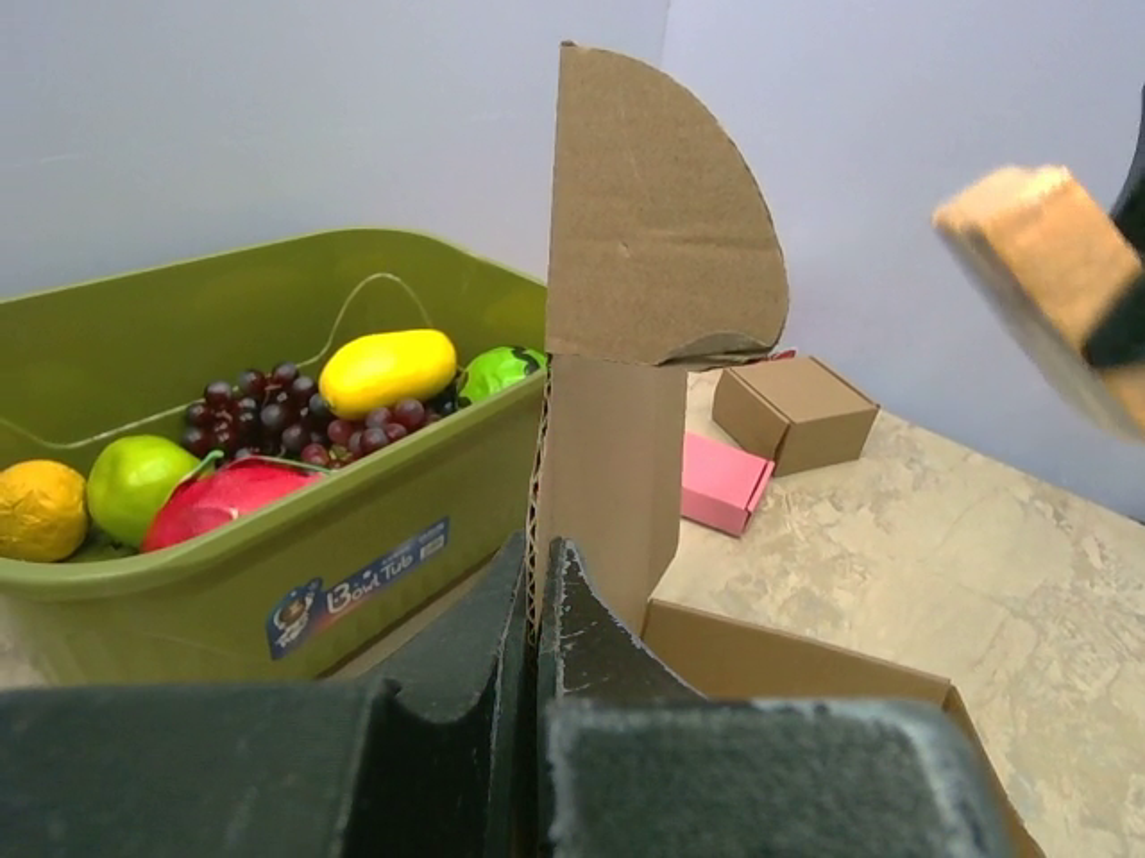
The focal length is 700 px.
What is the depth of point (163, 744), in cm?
3.4
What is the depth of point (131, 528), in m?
0.420
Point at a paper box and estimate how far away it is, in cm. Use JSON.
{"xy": [666, 258], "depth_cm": 12.1}
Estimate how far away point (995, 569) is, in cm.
57.8
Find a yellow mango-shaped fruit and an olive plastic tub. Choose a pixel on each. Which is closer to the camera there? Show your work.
Yellow mango-shaped fruit: at (376, 370), depth ≈ 50.2 cm
Olive plastic tub: at (272, 597), depth ≈ 32.7 cm
Depths: 32.7 < 50.2
Answer: olive plastic tub
